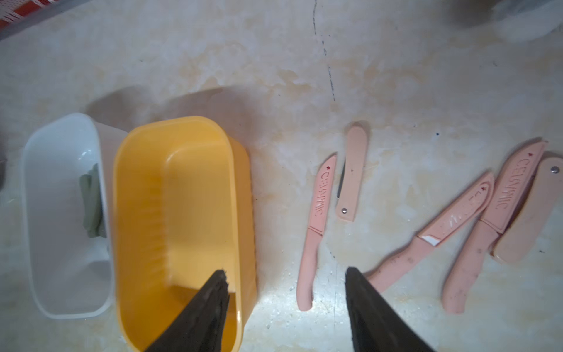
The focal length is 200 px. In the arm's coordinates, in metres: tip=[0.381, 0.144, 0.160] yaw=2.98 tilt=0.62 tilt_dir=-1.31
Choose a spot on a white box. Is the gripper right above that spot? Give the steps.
White box: pixel (60, 244)
Spot straight below the gripper: (318, 231)
Gap right in the image ≈ -0.398 m
Gap up in the image ≈ -0.034 m
Image right, in the arm's axes = (cos(yaw), sin(yaw)) = (cos(2.98), sin(2.98)) = (-0.987, 0.161)
Image up, in the arm's axes = (-sin(yaw), cos(yaw)) = (-0.161, -0.987)
Move = gap right * image right + gap up * image up = -0.398 * (-0.987, 0.161) + (-0.034) * (-0.161, -0.987) = (0.398, -0.031) m
Goal = tip + move = (0.381, 0.144) + (0.398, -0.031) = (0.779, 0.113) m
Distance to move = sqrt(0.398^2 + (-0.031)^2) = 0.399 m
Lined up (within 0.02 m)? 0.399 >= 0.02, so no
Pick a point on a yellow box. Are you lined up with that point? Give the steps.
Yellow box: pixel (189, 198)
Spot straight below the gripper: (318, 231)
Gap right in the image ≈ -0.185 m
Gap up in the image ≈ 0.035 m
Image right, in the arm's axes = (cos(yaw), sin(yaw)) = (cos(2.98), sin(2.98)) = (-0.987, 0.161)
Image up, in the arm's axes = (-sin(yaw), cos(yaw)) = (-0.161, -0.987)
Move = gap right * image right + gap up * image up = -0.185 * (-0.987, 0.161) + 0.035 * (-0.161, -0.987) = (0.177, -0.064) m
Goal = tip + move = (0.381, 0.144) + (0.177, -0.064) = (0.558, 0.080) m
Distance to move = sqrt(0.177^2 + (-0.064)^2) = 0.188 m
Lined up (within 0.02 m)? 0.188 >= 0.02, so no
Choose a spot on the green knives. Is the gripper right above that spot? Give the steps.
Green knives: pixel (91, 201)
Spot straight below the gripper: (318, 231)
Gap right in the image ≈ -0.370 m
Gap up in the image ≈ 0.028 m
Image right, in the arm's axes = (cos(yaw), sin(yaw)) = (cos(2.98), sin(2.98)) = (-0.987, 0.161)
Image up, in the arm's axes = (-sin(yaw), cos(yaw)) = (-0.161, -0.987)
Move = gap right * image right + gap up * image up = -0.370 * (-0.987, 0.161) + 0.028 * (-0.161, -0.987) = (0.361, -0.087) m
Goal = tip + move = (0.381, 0.144) + (0.361, -0.087) = (0.742, 0.057) m
Distance to move = sqrt(0.361^2 + (-0.087)^2) = 0.371 m
Lined up (within 0.02 m)? 0.371 >= 0.02, so no
